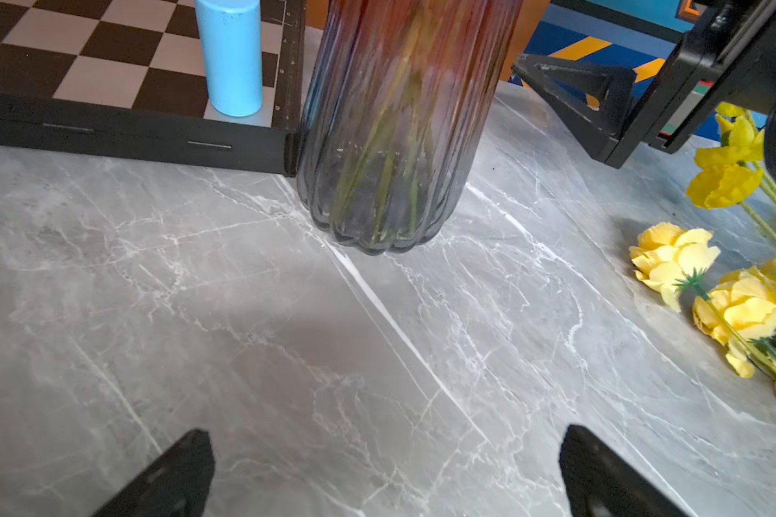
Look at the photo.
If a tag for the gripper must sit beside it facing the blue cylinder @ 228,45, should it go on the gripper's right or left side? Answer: left
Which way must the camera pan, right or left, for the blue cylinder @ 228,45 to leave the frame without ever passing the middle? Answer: right
